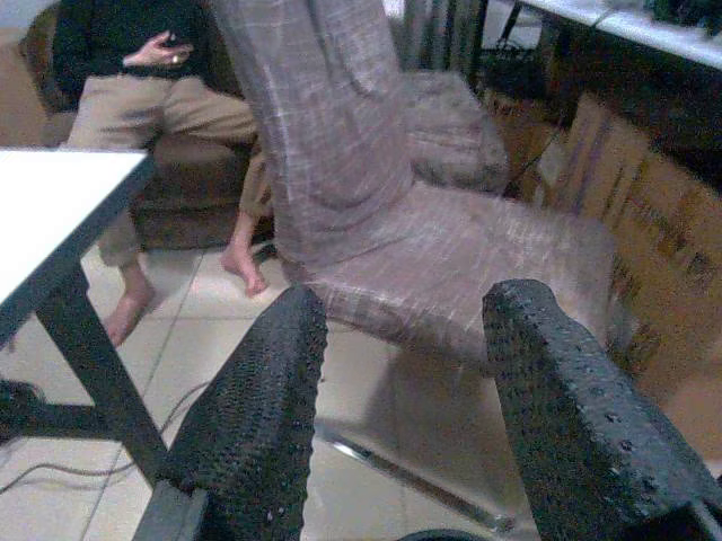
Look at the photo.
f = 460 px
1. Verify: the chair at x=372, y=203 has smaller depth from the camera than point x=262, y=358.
no
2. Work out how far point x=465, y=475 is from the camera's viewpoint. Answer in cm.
The depth is 86.0cm.
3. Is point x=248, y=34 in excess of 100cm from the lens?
no
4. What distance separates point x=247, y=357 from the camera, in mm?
Somewhere near 73mm.
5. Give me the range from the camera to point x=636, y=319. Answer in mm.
841mm.
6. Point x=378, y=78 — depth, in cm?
76.5cm.
